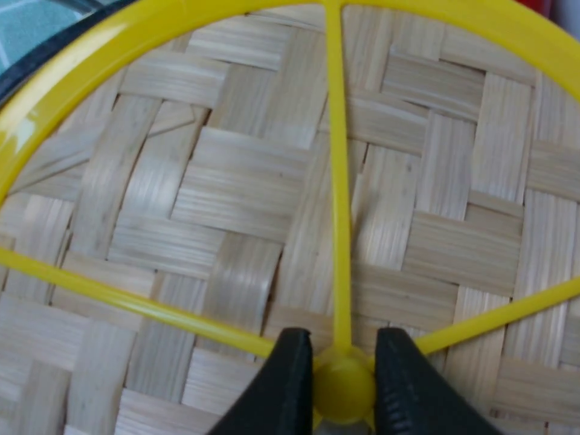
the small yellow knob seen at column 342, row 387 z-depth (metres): 0.109
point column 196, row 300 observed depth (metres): 0.129
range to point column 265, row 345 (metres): 0.123
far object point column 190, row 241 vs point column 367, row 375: point column 190, row 241
